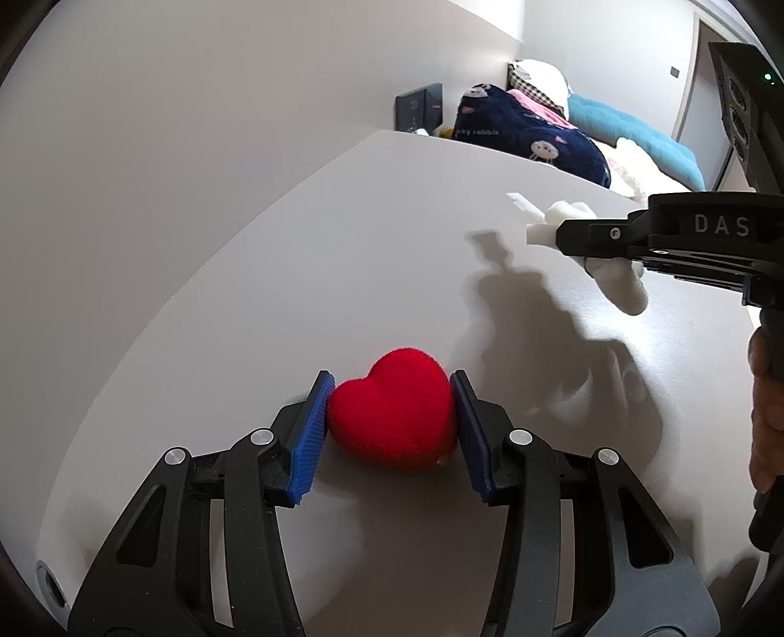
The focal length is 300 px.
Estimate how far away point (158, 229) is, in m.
0.139
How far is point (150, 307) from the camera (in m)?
0.151
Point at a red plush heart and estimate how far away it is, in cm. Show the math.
Position in the image: (393, 419)
Endpoints: (328, 418), (453, 404)
Size in pixels = sqrt((453 - 328)^2 + (418 - 404)^2) = 126 px
Physical size: about 4.2 cm
Depth = focal length * physical size / size in pixels = 300 * 4.2 / 126 = 10.0 cm
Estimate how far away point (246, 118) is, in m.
0.165
